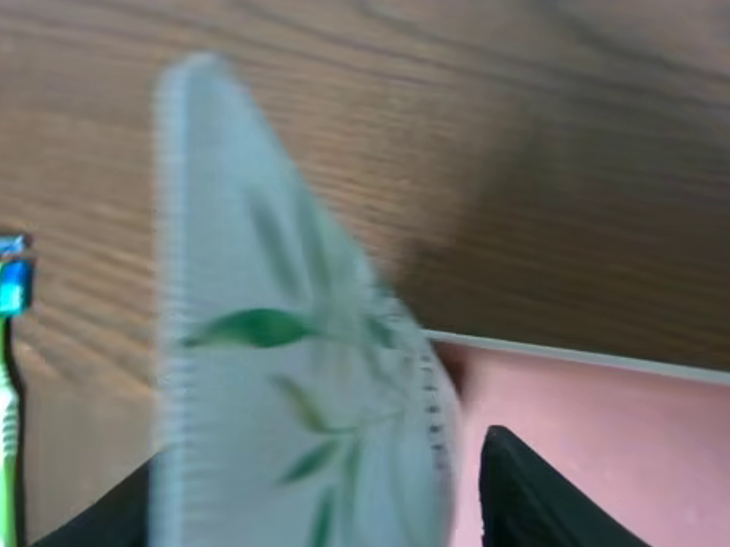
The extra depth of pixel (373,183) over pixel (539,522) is 19.7 cm.
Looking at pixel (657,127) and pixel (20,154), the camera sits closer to pixel (657,127).
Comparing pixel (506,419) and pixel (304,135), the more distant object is pixel (304,135).
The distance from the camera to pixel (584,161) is 25.2 cm.
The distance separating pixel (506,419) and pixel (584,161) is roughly 12.7 cm.
